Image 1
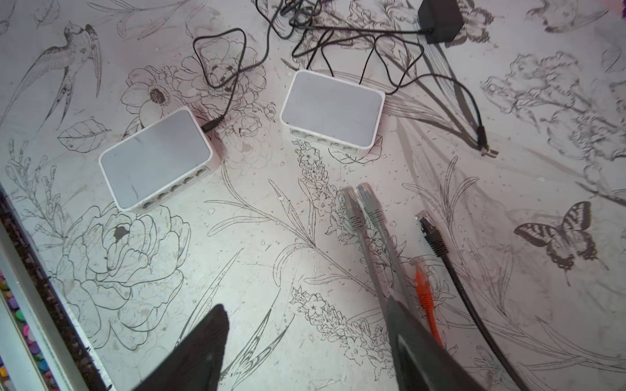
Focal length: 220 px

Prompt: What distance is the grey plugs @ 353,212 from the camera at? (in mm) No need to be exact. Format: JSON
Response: {"answer_mm": 229}

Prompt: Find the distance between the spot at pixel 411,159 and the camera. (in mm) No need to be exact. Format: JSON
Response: {"answer_mm": 248}

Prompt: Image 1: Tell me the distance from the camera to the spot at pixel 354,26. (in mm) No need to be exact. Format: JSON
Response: {"answer_mm": 290}

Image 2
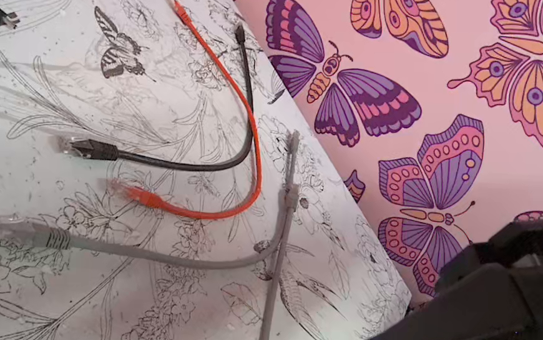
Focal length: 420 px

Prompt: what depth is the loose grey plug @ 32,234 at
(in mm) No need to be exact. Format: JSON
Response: {"answer_mm": 231}

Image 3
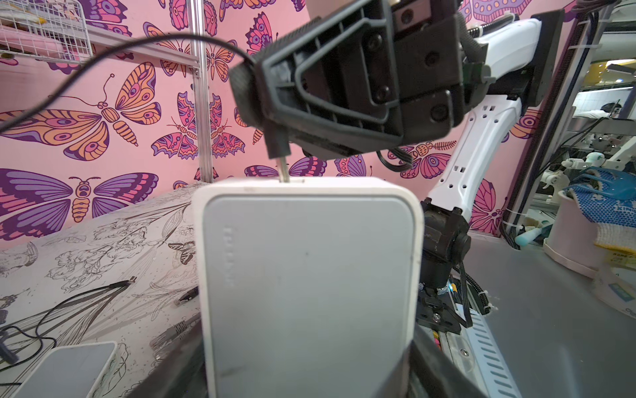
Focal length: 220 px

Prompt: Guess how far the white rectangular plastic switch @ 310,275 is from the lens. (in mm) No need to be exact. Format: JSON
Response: {"answer_mm": 70}

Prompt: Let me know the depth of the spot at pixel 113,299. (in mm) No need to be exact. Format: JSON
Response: {"answer_mm": 351}

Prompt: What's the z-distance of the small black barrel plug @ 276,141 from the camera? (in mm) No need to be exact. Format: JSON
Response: {"answer_mm": 76}

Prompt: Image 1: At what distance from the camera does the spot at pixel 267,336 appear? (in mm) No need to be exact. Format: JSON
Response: {"answer_mm": 207}

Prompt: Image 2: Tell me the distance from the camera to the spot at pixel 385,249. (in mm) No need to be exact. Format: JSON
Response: {"answer_mm": 738}

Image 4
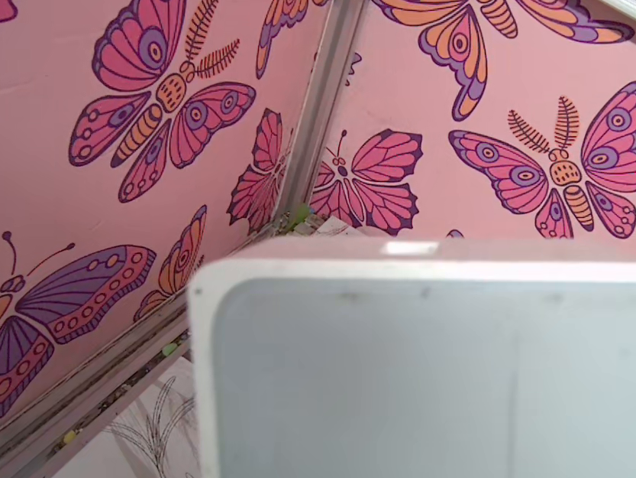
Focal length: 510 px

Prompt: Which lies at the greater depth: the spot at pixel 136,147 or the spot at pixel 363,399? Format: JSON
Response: {"answer": "spot at pixel 136,147"}

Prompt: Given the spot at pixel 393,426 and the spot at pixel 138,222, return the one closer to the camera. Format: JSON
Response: {"answer": "spot at pixel 393,426"}

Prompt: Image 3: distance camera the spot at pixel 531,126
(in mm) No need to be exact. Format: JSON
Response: {"answer_mm": 553}

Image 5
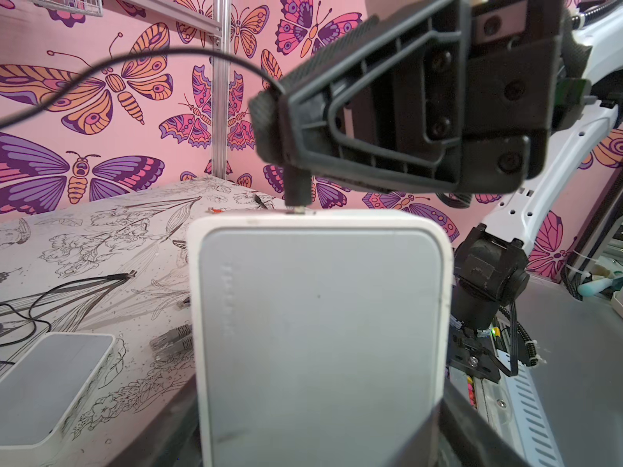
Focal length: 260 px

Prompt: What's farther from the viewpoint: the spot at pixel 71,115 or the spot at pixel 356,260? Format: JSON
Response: {"answer": "spot at pixel 71,115"}

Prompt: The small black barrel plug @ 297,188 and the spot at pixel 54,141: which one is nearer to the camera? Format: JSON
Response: {"answer": "small black barrel plug @ 297,188"}

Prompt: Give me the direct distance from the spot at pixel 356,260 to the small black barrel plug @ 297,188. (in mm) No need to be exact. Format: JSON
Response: {"answer_mm": 26}

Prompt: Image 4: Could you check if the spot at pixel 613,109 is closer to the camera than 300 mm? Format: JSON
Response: {"answer": false}

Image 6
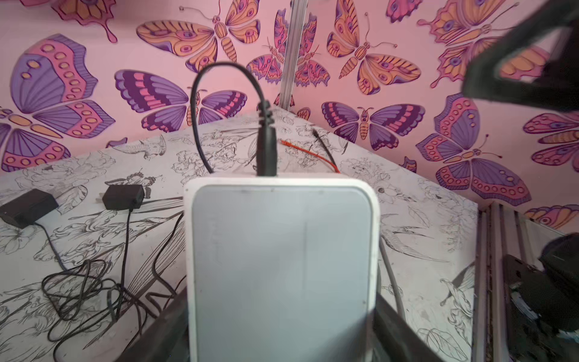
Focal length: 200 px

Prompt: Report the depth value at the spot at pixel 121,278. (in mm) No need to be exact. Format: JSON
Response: {"answer_mm": 266}

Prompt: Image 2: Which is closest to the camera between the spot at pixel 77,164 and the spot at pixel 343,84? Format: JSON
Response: {"answer": "spot at pixel 77,164"}

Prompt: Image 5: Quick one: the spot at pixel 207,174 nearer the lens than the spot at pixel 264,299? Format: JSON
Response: {"answer": false}

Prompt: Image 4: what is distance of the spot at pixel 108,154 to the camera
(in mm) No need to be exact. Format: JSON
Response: {"answer_mm": 423}

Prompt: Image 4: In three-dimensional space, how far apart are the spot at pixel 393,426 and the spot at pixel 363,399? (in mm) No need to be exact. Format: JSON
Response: {"answer_mm": 6}

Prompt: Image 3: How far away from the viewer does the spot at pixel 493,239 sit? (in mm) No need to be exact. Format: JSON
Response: {"answer_mm": 615}

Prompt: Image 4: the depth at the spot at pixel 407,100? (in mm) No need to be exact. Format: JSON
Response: {"answer_mm": 640}

